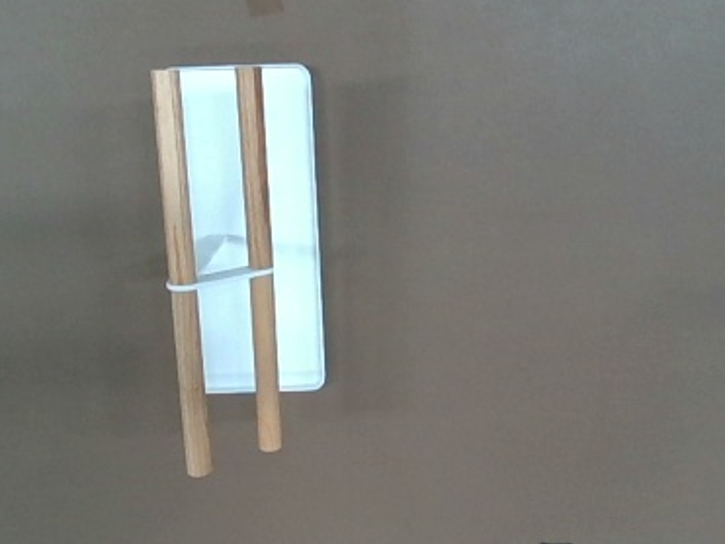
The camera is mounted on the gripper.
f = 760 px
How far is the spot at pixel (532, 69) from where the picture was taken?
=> 0.534 m
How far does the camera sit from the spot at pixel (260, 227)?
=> 0.448 m
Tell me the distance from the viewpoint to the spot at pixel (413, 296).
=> 0.572 m
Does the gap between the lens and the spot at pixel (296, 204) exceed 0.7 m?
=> No
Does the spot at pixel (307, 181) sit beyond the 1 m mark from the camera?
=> No
